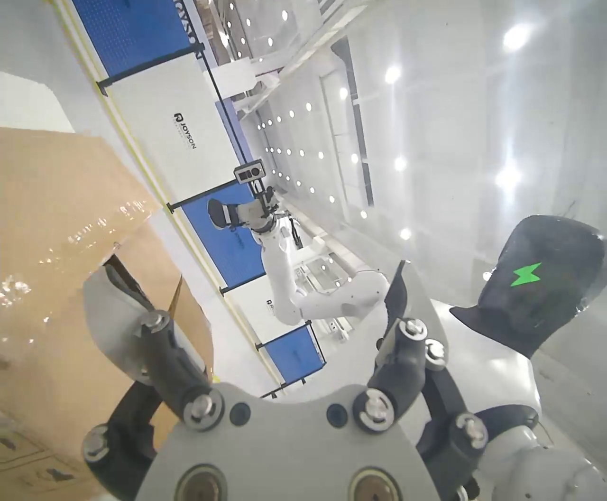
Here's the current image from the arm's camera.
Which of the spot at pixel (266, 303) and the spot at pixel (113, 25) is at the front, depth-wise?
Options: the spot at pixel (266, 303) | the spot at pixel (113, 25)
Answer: the spot at pixel (113, 25)
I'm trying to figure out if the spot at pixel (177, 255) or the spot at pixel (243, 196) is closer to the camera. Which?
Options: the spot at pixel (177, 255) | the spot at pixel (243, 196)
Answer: the spot at pixel (177, 255)
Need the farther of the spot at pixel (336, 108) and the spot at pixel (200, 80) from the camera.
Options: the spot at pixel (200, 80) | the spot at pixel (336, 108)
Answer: the spot at pixel (336, 108)
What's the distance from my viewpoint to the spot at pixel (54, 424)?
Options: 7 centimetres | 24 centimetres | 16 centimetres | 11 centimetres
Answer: 11 centimetres
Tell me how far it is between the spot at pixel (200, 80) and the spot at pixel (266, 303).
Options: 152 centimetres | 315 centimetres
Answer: 315 centimetres
